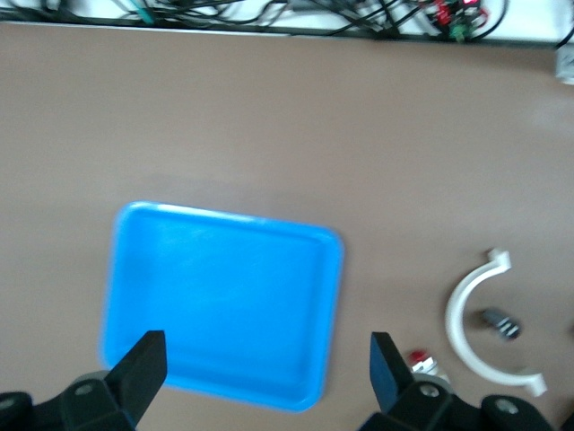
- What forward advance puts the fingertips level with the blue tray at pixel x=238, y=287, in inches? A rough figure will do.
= 14
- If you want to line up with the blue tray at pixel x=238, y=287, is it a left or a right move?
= left
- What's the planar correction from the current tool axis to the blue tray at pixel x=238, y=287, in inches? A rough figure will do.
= 3 left, 3 down
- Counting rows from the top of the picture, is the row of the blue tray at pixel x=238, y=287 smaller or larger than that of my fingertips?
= smaller
